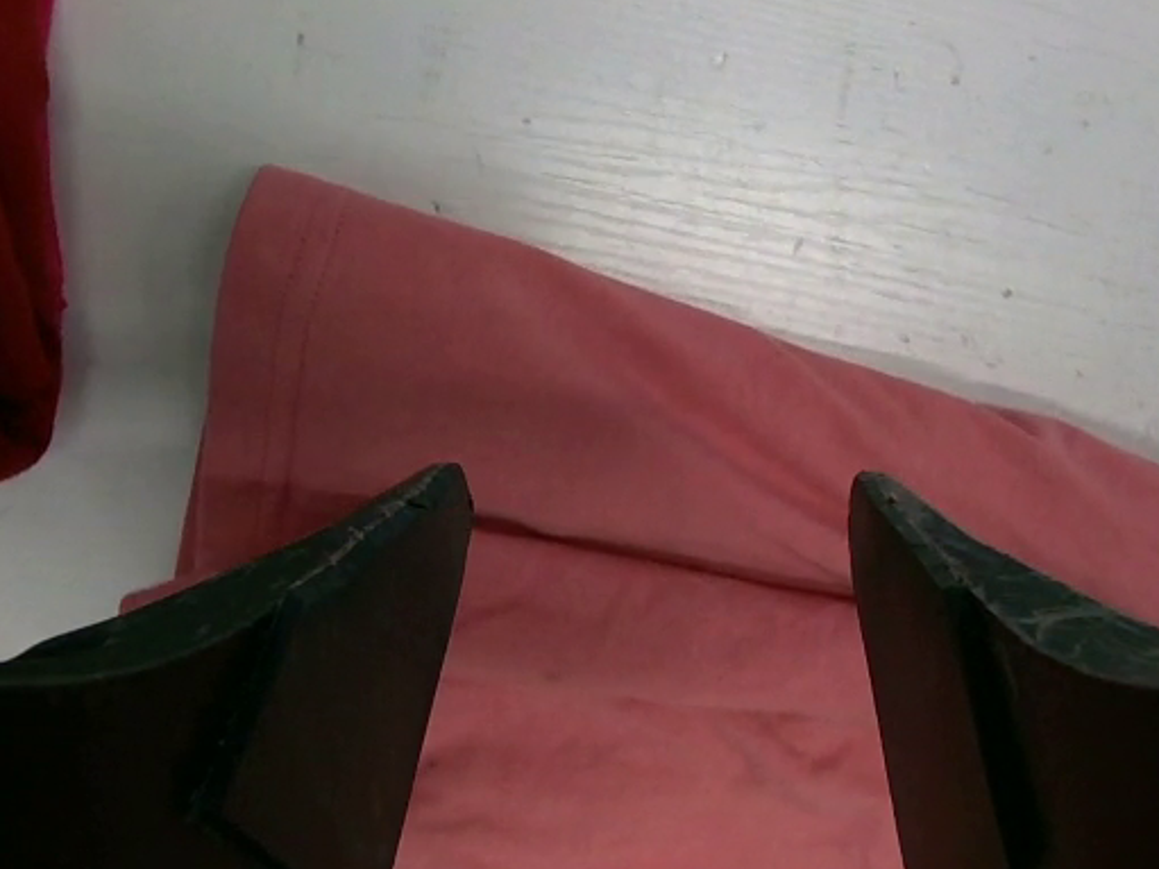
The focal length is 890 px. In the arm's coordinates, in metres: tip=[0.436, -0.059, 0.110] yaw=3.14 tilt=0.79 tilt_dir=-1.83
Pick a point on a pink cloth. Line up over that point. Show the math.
Pink cloth: pixel (654, 745)
Going straight down, the gripper lands at: (593, 418)
Error right in the picture ~ 0.018 m
Error up in the picture ~ -0.098 m
Picture right, in the arm's axes = (cos(yaw), sin(yaw)) = (cos(3.14), sin(3.14)) = (-1.000, 0.002)
Picture up, in the arm's axes = (-sin(yaw), cos(yaw)) = (-0.002, -1.000)
Move = error right * picture right + error up * picture up = 0.018 * (-1.000, 0.002) + (-0.098) * (-0.002, -1.000) = (-0.018, 0.098) m
Goal = tip + move = (0.436, -0.059) + (-0.018, 0.098) = (0.418, 0.039) m
Length of the move = sqrt((-0.018)**2 + 0.098**2) = 0.100 m
Lined up before the move (within 0.02 m)? 0.100 >= 0.02, so no
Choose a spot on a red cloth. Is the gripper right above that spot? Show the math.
Red cloth: pixel (30, 302)
Going straight down, the gripper lands at: (593, 418)
Error right in the picture ~ -0.117 m
Error up in the picture ~ 0.031 m
Picture right, in the arm's axes = (cos(yaw), sin(yaw)) = (cos(3.14), sin(3.14)) = (-1.000, 0.002)
Picture up, in the arm's axes = (-sin(yaw), cos(yaw)) = (-0.002, -1.000)
Move = error right * picture right + error up * picture up = -0.117 * (-1.000, 0.002) + 0.031 * (-0.002, -1.000) = (0.117, -0.031) m
Goal = tip + move = (0.436, -0.059) + (0.117, -0.031) = (0.553, -0.090) m
Length of the move = sqrt(0.117**2 + (-0.031)**2) = 0.121 m
Lined up (within 0.02 m)? 0.121 >= 0.02, so no
